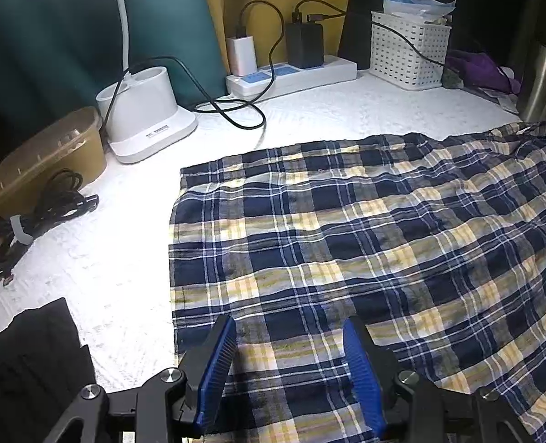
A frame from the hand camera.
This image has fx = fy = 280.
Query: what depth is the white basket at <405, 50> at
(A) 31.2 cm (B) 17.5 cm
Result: (A)
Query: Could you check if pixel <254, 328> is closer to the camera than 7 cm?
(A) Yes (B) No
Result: (B)
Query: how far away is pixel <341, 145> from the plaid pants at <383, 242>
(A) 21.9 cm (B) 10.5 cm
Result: (B)
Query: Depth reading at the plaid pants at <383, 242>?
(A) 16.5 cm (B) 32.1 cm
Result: (A)
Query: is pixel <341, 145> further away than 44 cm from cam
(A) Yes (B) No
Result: (B)
